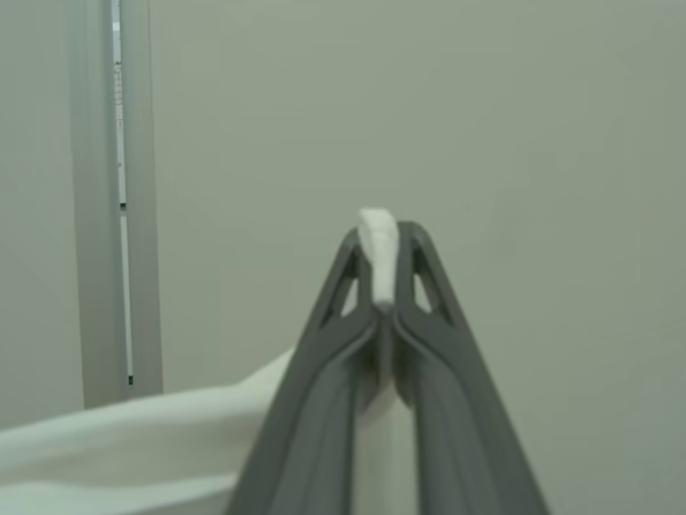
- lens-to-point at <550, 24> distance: 46.6 cm
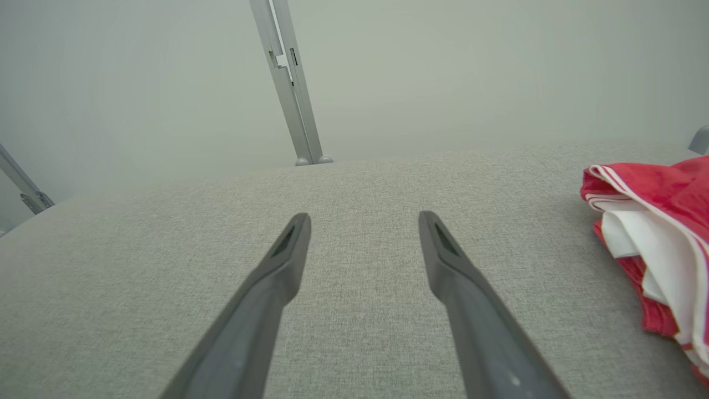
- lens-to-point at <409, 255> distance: 23.0 cm
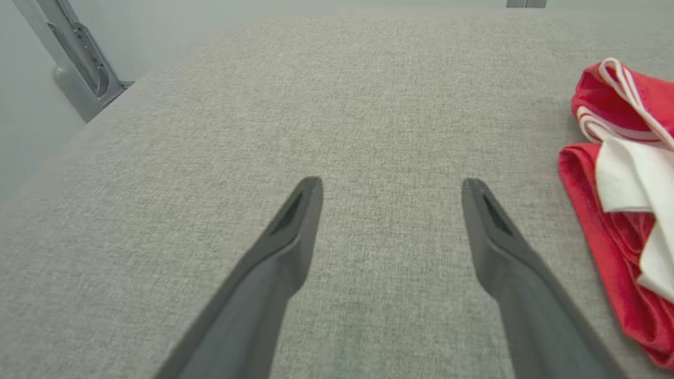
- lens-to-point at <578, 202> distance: 15.5 cm
